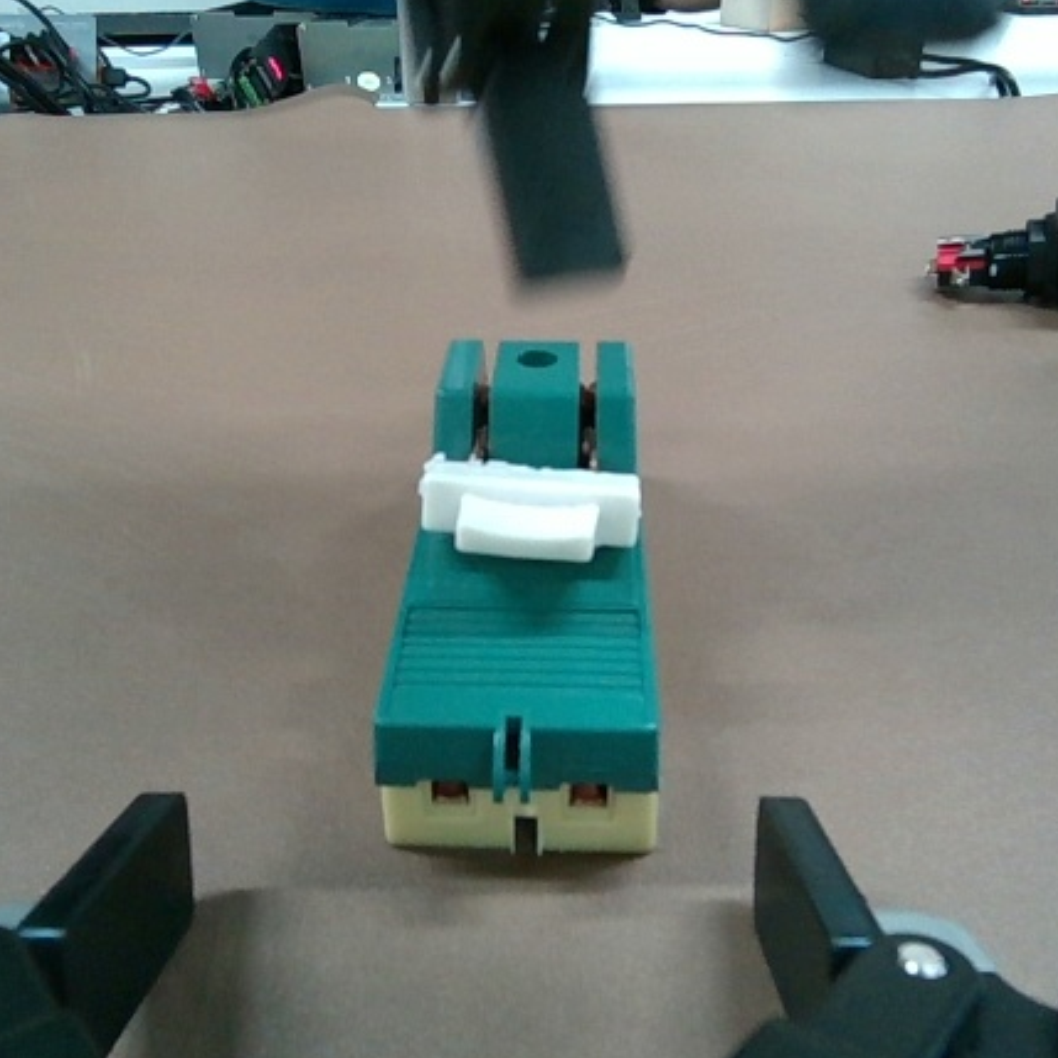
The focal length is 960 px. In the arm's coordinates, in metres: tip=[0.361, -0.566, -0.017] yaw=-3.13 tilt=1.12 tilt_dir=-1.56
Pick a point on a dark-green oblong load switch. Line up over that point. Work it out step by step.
Dark-green oblong load switch: pixel (519, 642)
Going straight down, the gripper lands at: (470, 852)
Gap right in the picture ≈ 0.009 m
Gap up in the picture ≈ 0.012 m
Picture right, in the arm's axes = (cos(yaw), sin(yaw)) = (cos(-3.13), sin(-3.13)) = (-1.000, -0.012)
Picture up, in the arm's axes = (-sin(yaw), cos(yaw)) = (0.012, -1.000)
Move = gap right × picture right + gap up × picture up = 0.009 × (-1.000, -0.012) + 0.012 × (0.012, -1.000) = (-0.009, -0.012) m
Target = tip + move = (0.361, -0.566) + (-0.009, -0.012) = (0.352, -0.578) m
Length of the move = √((-0.009)² + (-0.012)²) = 0.015 m
Lined up before the move (within 0.02 m)? 0.015 < 0.02, so yes
